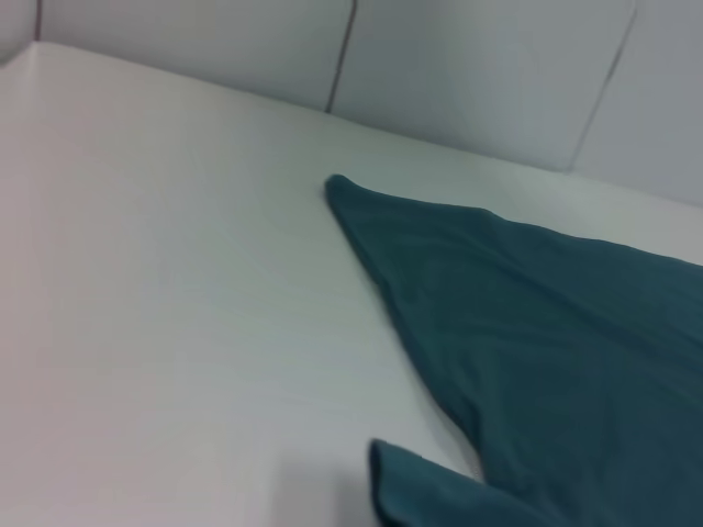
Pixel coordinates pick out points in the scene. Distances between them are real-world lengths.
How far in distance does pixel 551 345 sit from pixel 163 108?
493 mm

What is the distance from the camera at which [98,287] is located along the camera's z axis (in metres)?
0.374

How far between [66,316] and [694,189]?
109.7 cm

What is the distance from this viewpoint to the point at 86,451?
0.861 ft

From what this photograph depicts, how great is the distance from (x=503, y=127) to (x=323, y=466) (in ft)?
2.710

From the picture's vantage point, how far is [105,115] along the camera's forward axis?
658mm

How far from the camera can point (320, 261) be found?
488mm

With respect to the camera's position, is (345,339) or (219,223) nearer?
(345,339)

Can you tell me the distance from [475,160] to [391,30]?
217 mm

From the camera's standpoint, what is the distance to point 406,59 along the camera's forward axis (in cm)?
94.6

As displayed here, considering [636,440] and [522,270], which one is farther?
[522,270]

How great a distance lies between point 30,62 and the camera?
74.4 cm

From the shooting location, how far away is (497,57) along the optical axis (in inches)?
38.17

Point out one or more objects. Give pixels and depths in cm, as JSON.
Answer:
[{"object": "shirt", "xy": [549, 331], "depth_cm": 49.2}]

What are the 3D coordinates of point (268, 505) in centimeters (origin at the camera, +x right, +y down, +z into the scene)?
(-3.0, 9.3, 26.4)

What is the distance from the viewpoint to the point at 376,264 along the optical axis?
0.505 metres

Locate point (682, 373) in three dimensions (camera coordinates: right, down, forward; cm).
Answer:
(24.5, 7.7, 49.1)

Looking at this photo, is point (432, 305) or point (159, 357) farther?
point (432, 305)
